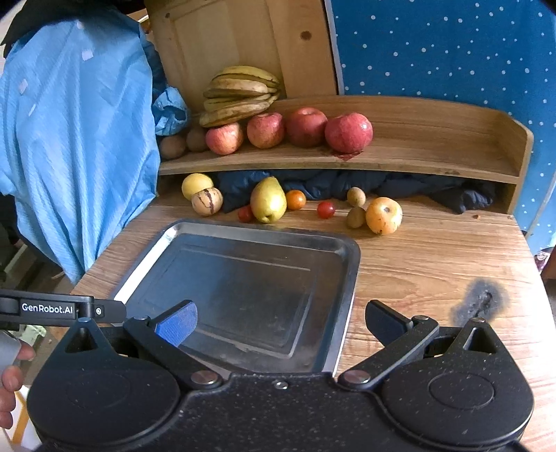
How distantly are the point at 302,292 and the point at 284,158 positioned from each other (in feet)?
0.68

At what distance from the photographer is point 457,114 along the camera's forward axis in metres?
0.31

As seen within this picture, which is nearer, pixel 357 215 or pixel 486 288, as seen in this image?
pixel 486 288

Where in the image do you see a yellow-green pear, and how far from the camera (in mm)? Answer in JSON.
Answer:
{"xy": [268, 199], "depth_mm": 352}

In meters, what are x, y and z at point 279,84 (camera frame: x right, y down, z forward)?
(-0.003, -0.266, 0.387)

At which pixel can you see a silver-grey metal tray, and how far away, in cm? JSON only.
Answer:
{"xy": [264, 243], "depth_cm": 34.2}

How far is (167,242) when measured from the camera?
382mm

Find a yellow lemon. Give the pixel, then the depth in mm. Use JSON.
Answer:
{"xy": [197, 185], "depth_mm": 428}

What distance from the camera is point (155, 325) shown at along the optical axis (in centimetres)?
8.8

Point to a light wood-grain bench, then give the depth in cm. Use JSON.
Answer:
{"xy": [434, 264], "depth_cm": 26.1}

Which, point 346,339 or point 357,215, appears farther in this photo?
point 357,215

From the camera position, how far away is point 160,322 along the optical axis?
0.09m

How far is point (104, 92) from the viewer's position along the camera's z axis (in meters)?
0.34

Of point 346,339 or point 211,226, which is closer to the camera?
point 346,339

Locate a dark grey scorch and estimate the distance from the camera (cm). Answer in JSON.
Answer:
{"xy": [481, 303], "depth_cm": 20.9}

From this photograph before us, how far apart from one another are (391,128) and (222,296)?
1.175 ft

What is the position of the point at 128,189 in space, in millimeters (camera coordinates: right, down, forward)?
(-282, -93, 413)

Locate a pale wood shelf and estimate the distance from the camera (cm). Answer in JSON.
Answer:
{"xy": [434, 167], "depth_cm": 29.2}

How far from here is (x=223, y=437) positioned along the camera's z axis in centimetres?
3.7

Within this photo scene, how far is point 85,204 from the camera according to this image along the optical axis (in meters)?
0.35

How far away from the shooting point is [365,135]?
1.055 feet

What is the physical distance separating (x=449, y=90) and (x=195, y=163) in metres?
0.46

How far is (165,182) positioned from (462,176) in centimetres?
55.2
